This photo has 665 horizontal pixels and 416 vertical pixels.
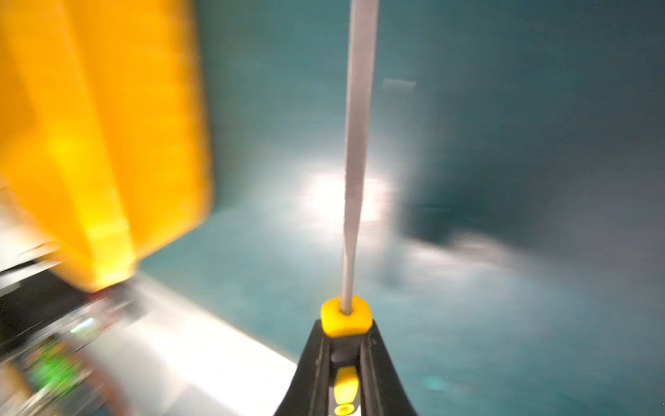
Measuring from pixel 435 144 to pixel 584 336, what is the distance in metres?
0.108

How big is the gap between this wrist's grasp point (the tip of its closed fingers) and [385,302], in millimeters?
62

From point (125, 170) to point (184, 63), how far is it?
0.220ft

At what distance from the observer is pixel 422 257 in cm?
12.9

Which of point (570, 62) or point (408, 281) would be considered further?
point (408, 281)

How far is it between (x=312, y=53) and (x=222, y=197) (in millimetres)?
115

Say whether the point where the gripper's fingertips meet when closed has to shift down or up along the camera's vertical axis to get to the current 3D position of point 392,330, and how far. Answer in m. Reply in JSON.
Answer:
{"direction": "down", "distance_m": 0.024}

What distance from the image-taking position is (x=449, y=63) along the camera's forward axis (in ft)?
0.324

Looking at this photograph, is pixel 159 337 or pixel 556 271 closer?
pixel 556 271

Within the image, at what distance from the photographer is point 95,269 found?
131 millimetres

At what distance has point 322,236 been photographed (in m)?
0.151

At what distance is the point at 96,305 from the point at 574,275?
1.689 feet

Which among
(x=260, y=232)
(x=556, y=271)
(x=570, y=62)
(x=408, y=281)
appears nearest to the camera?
(x=570, y=62)

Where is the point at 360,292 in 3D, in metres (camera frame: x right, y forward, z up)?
(0.018, 0.153, -0.053)

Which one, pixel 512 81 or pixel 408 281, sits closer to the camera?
pixel 512 81

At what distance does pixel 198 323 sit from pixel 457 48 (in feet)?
1.020

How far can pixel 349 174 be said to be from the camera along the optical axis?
6.2cm

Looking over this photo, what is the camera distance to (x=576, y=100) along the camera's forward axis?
0.284 feet

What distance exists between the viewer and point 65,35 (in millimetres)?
90

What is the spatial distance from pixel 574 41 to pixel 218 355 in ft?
1.133

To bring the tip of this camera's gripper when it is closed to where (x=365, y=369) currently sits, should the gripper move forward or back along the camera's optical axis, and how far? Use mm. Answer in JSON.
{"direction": "back", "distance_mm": 29}

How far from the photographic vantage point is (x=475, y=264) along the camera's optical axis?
11.8 cm

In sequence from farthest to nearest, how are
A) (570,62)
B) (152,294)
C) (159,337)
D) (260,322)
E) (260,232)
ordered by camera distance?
1. (159,337)
2. (152,294)
3. (260,322)
4. (260,232)
5. (570,62)

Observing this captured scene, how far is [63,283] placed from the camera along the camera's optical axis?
299 mm

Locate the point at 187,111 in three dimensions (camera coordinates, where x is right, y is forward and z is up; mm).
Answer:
(-90, 144, 54)

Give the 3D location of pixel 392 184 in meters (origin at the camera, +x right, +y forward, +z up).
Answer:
(0.032, 0.123, 0.011)

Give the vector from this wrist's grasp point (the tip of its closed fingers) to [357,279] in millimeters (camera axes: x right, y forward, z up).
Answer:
(15, 56, 6)
